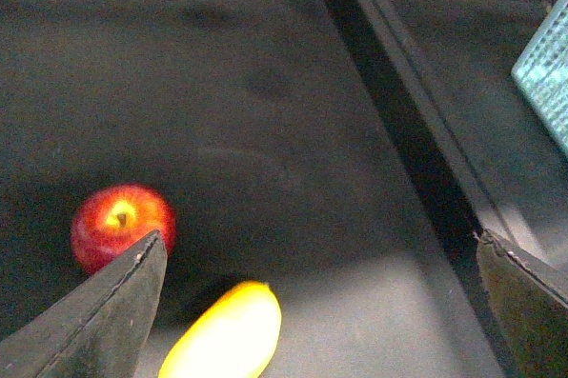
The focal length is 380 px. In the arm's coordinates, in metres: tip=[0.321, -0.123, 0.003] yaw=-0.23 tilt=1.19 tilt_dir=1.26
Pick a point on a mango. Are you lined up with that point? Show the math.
Mango: pixel (224, 335)
Where the gripper would land if it went straight down: (235, 365)
Error right in the image ≈ -0.009 m
Error up in the image ≈ 0.018 m
Image right, in the arm's axes = (cos(yaw), sin(yaw)) = (cos(-0.23), sin(-0.23)) = (0.974, -0.228)
Image up, in the arm's axes = (-sin(yaw), cos(yaw)) = (0.228, 0.974)
Move = error right × image right + error up × image up = -0.009 × (0.974, -0.228) + 0.018 × (0.228, 0.974) = (-0.005, 0.020) m
New position = tip + move = (0.321, -0.123) + (-0.005, 0.020) = (0.316, -0.103) m
Length of the move = √((-0.005)² + 0.020²) = 0.021 m
Lined up (within 0.02 m)? 0.021 ≥ 0.02, so no
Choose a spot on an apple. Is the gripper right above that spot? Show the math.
Apple: pixel (122, 224)
Where the gripper would land if it went straight down: (235, 365)
Error right in the image ≈ -0.093 m
Error up in the image ≈ 0.085 m
Image right, in the arm's axes = (cos(yaw), sin(yaw)) = (cos(-0.23), sin(-0.23)) = (0.974, -0.228)
Image up, in the arm's axes = (-sin(yaw), cos(yaw)) = (0.228, 0.974)
Move = error right × image right + error up × image up = -0.093 × (0.974, -0.228) + 0.085 × (0.228, 0.974) = (-0.071, 0.104) m
New position = tip + move = (0.321, -0.123) + (-0.071, 0.104) = (0.250, -0.019) m
Length of the move = √((-0.071)² + 0.104²) = 0.126 m
Lined up (within 0.02 m)? 0.126 ≥ 0.02, so no
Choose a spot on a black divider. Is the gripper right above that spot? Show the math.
Black divider: pixel (406, 131)
Where the gripper would land if it went straight down: (235, 365)
Error right in the image ≈ 0.187 m
Error up in the image ≈ 0.259 m
Image right, in the arm's axes = (cos(yaw), sin(yaw)) = (cos(-0.23), sin(-0.23)) = (0.974, -0.228)
Image up, in the arm's axes = (-sin(yaw), cos(yaw)) = (0.228, 0.974)
Move = error right × image right + error up × image up = 0.187 × (0.974, -0.228) + 0.259 × (0.228, 0.974) = (0.241, 0.210) m
New position = tip + move = (0.321, -0.123) + (0.241, 0.210) = (0.562, 0.087) m
Length of the move = √(0.241² + 0.210²) = 0.320 m
Lined up (within 0.02 m)? 0.320 ≥ 0.02, so no
